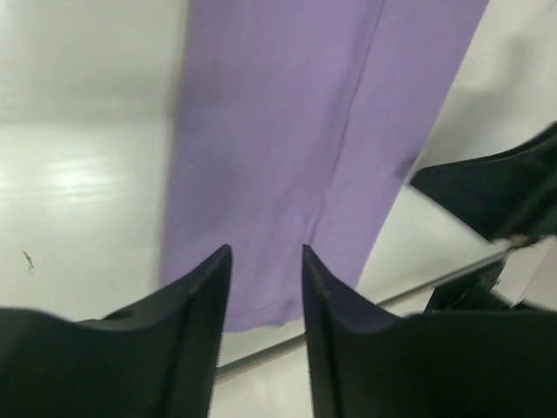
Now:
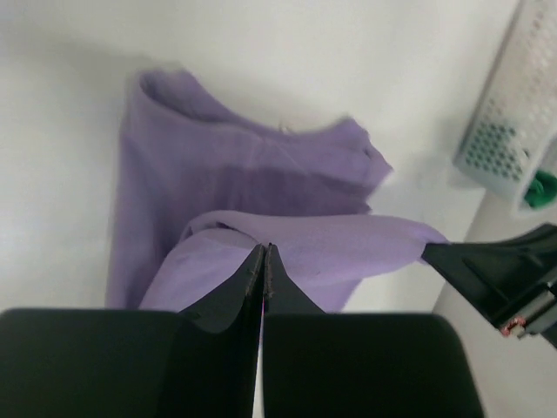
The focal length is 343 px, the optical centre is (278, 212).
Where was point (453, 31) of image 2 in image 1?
out of view
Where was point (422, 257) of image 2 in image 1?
moved
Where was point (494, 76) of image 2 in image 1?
out of view
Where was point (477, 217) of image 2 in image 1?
out of view
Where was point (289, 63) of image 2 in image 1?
out of view
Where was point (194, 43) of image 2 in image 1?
out of view
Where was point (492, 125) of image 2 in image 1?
out of view
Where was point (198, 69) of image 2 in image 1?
out of view
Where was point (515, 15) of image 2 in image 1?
out of view
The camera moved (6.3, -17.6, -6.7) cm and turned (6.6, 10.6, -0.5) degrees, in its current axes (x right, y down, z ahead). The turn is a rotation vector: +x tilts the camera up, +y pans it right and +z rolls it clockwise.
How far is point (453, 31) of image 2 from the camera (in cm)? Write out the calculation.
Match in image 1: out of view, so can't triangulate
Depth by eye ~ 36.9 cm
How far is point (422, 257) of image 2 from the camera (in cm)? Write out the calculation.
Match in image 1: it moved, so can't triangulate
Depth by eye ~ 30.3 cm
